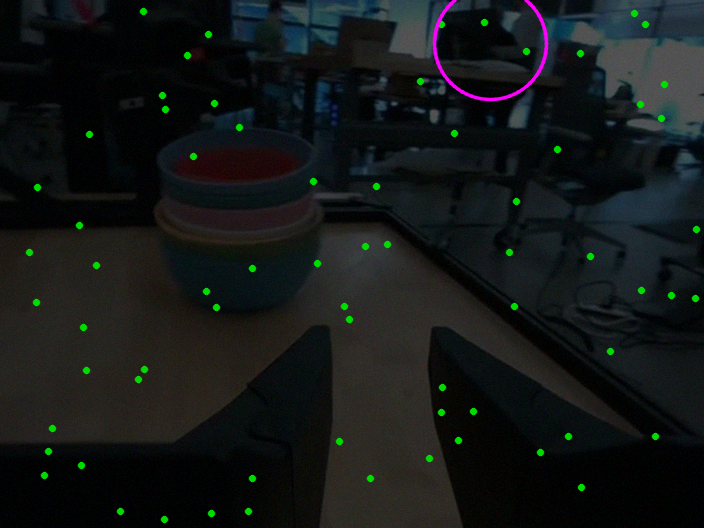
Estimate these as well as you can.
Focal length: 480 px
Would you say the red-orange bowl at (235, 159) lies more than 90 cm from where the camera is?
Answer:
No
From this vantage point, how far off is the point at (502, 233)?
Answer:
~312 cm
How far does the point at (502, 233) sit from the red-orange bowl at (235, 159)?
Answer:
~282 cm
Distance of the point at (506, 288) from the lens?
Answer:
~254 cm
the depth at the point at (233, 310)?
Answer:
~48 cm
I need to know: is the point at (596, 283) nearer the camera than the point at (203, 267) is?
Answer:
No
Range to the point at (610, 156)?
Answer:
~305 cm
